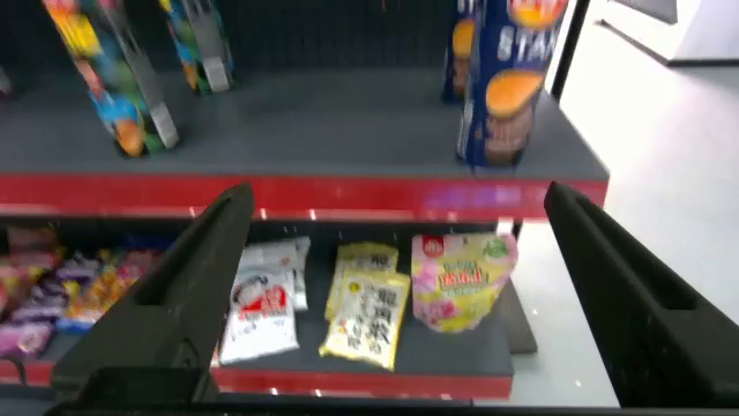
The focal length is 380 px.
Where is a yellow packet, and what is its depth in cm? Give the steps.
Position in the image: (363, 335)
Edge pixels: (337, 309), (401, 323)
Size in pixels = sqrt((401 - 337)**2 + (323 - 309)**2) = 66 px
Physical size ~ 12.2 cm
Depth = focal length * physical size / size in pixels = 380 * 12.2 / 66 = 70.2 cm
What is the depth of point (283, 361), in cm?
66.7
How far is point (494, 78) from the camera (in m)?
0.30
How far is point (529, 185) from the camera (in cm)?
35.8
